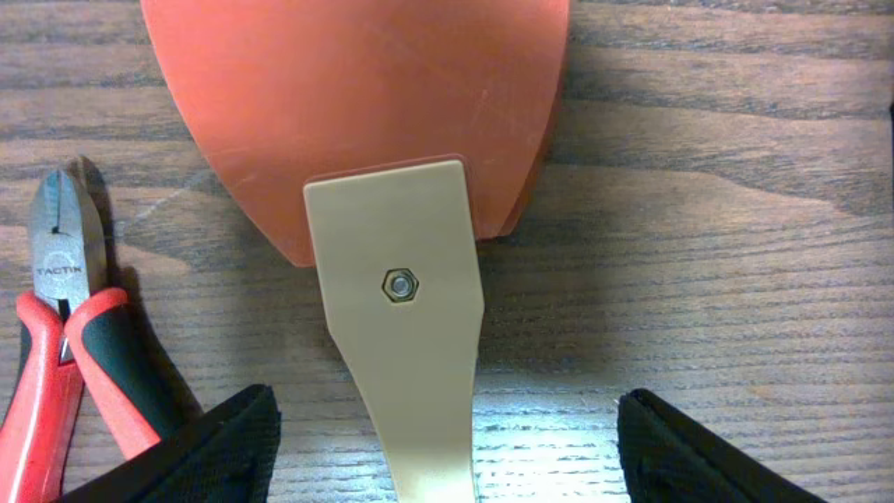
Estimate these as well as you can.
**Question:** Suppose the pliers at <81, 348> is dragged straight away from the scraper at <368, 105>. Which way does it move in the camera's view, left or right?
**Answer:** left

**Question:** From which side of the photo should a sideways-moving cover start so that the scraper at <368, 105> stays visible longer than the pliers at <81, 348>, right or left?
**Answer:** left

